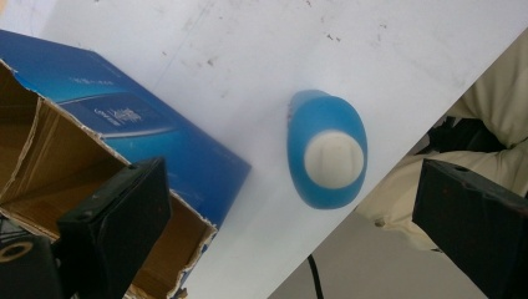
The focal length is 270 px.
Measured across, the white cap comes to 1.3 inches.
